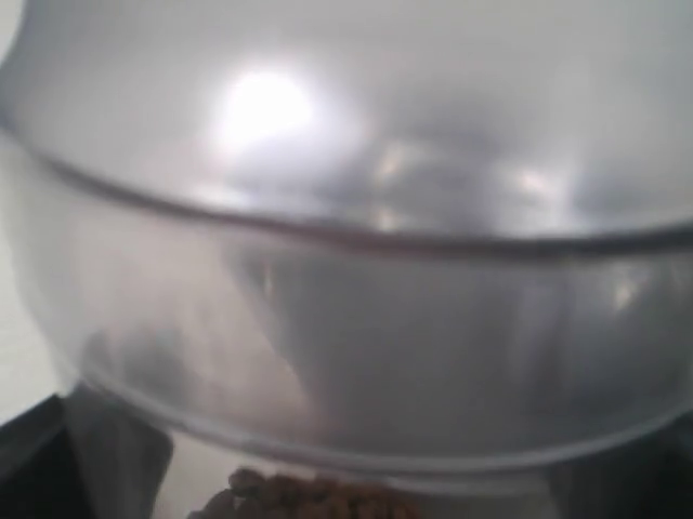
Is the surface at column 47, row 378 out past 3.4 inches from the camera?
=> yes
